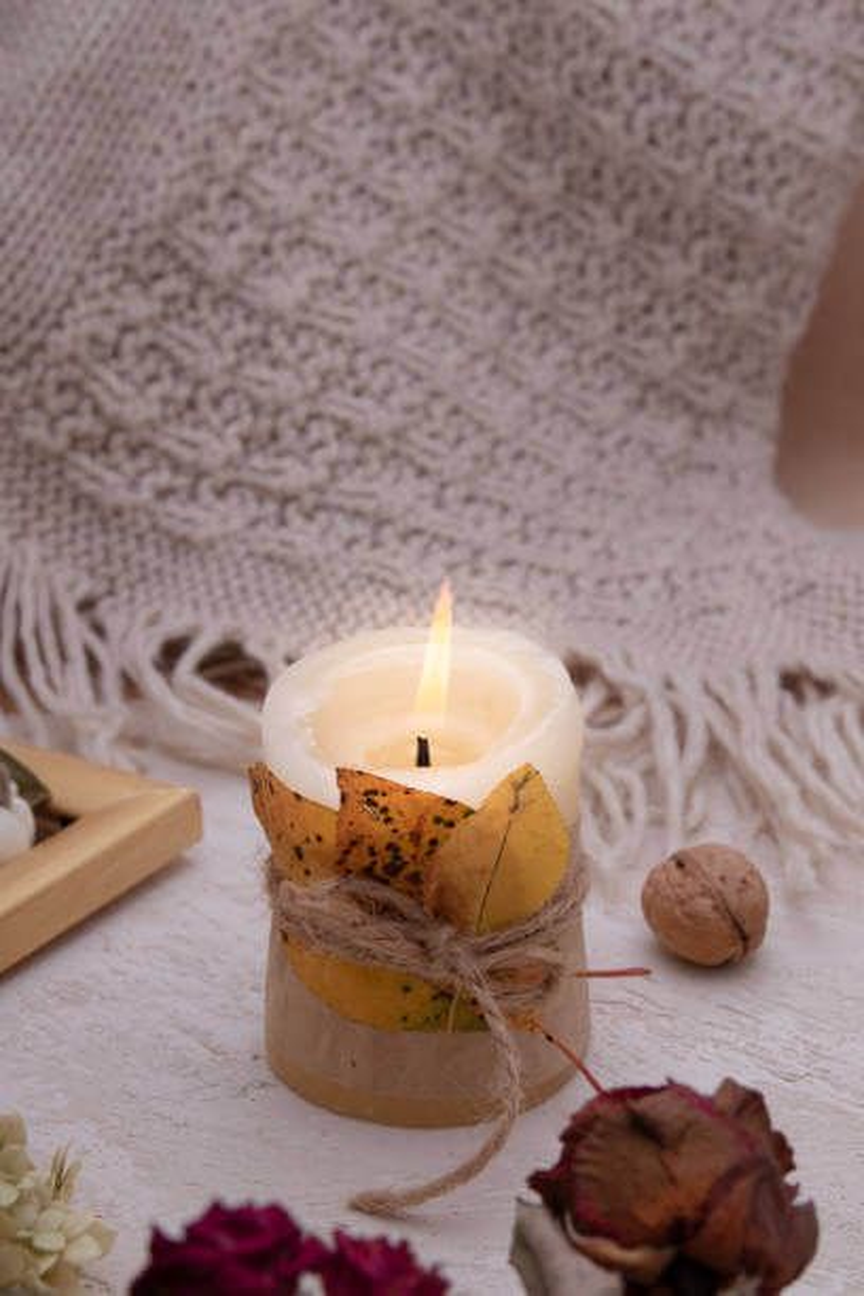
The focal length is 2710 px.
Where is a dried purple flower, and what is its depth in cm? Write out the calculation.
Location: (231, 1254)
Opposite edges: (134, 1282), (320, 1244)
Size in pixels = √((320 − 134)² + (1282 − 1244)²) = 190 px
Physical size ≈ 3.4 cm
Distance from the camera = focal length × physical size ÷ size in pixels = 2710 × 3.4 ÷ 190 = 48.5 cm
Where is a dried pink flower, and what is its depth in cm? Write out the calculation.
Location: (680, 1189)
Opposite edges: (560, 1157), (816, 1225)
Size in pixels = √((816 − 560)² + (1225 − 1157)²) = 265 px
Physical size ≈ 5.1 cm
Distance from the camera = focal length × physical size ÷ size in pixels = 2710 × 5.1 ÷ 265 = 52.2 cm
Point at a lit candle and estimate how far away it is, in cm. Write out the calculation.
Location: (433, 706)
Opposite edges: (263, 714), (581, 714)
Size in pixels = 581 − 263 = 318 px
Physical size ≈ 7.7 cm
Distance from the camera = focal length × physical size ÷ size in pixels = 2710 × 7.7 ÷ 318 = 65.6 cm
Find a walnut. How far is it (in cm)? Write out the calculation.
Location: (706, 905)
Opposite edges: (646, 877), (763, 930)
Size in pixels = √((763 − 646)² + (930 − 877)²) = 128 px
Physical size ≈ 3.4 cm
Distance from the camera = focal length × physical size ÷ size in pixels = 2710 × 3.4 ÷ 128 = 72.0 cm
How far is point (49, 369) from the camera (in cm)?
92.3
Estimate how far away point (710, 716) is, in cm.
85.3
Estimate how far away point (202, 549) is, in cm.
92.6
